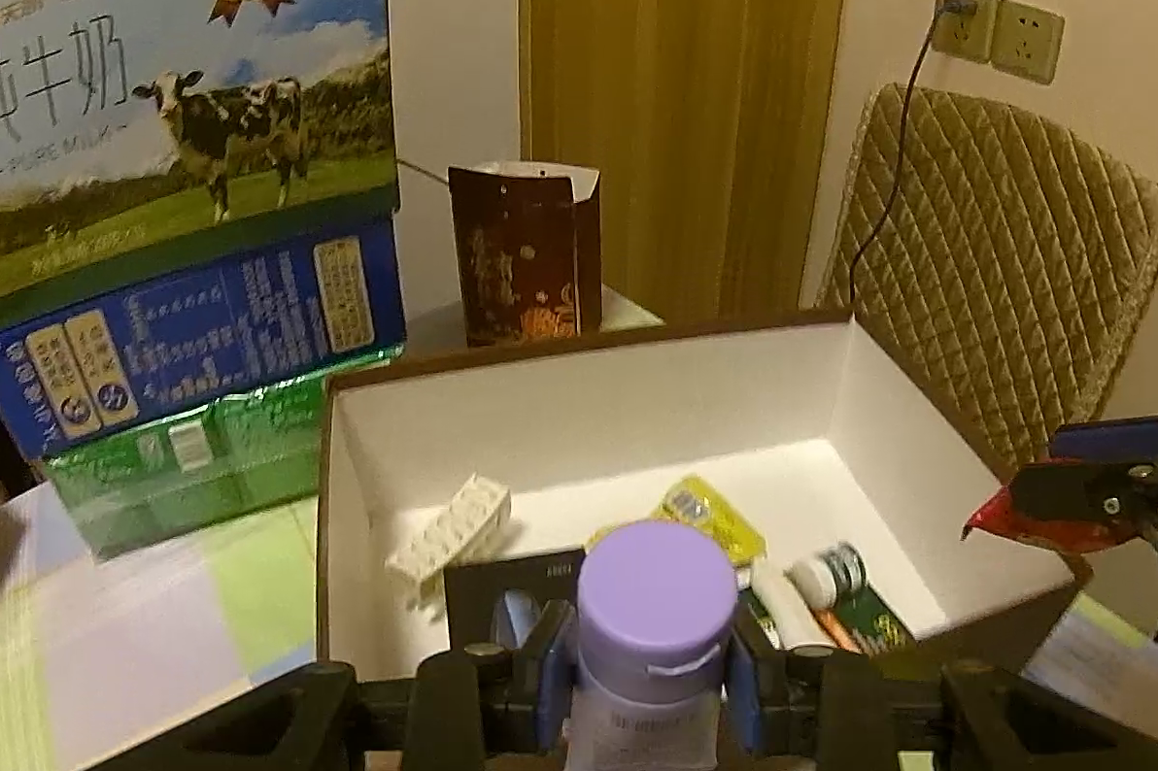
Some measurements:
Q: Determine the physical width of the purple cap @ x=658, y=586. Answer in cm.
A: About 2.6 cm across.
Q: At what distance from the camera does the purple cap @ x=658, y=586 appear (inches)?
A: The depth is 4.7 in.
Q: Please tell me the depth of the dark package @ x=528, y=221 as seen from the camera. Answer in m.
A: I'd estimate 0.521 m.
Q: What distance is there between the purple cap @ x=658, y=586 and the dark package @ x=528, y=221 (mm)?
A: That's roughly 453 mm.
